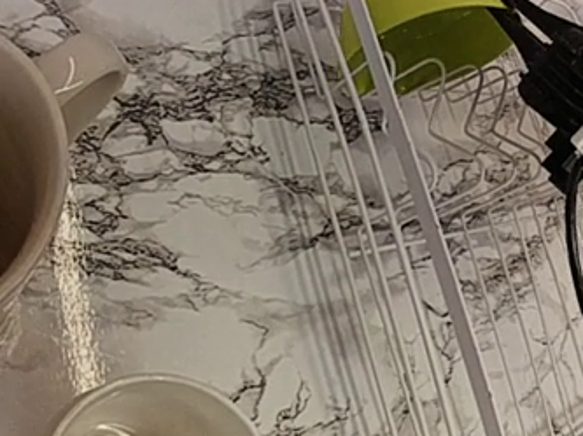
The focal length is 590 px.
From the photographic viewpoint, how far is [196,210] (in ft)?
1.068

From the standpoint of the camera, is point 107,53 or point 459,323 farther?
point 459,323

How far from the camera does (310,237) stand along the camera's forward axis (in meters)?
0.356

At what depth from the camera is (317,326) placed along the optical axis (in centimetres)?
33.9

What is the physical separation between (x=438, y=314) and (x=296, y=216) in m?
0.119

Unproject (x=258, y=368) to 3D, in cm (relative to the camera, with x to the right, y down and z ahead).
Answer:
(-1.9, 8.1, 31.3)

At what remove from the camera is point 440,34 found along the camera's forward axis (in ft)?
1.060

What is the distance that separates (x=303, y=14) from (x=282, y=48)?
0.133 ft

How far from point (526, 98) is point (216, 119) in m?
0.196

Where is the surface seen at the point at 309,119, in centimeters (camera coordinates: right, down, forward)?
(1.1, -6.4, 38.3)

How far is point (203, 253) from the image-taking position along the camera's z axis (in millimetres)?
320

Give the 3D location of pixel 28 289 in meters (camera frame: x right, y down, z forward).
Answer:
(-0.128, 0.035, 0.269)

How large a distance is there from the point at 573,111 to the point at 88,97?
0.184m

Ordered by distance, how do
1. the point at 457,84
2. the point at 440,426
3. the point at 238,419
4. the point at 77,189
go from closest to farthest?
the point at 238,419 < the point at 77,189 < the point at 440,426 < the point at 457,84

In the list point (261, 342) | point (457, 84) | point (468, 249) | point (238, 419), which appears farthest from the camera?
point (457, 84)

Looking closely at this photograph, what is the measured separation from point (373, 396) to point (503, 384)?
11.5 cm

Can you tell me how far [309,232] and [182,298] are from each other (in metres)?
0.091

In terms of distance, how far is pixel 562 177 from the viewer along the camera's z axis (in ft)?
0.909

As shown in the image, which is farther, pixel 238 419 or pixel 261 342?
pixel 261 342

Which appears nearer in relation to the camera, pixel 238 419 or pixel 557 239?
pixel 238 419

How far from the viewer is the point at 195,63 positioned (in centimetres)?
35.4

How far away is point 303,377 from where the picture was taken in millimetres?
324

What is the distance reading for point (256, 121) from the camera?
0.364 m
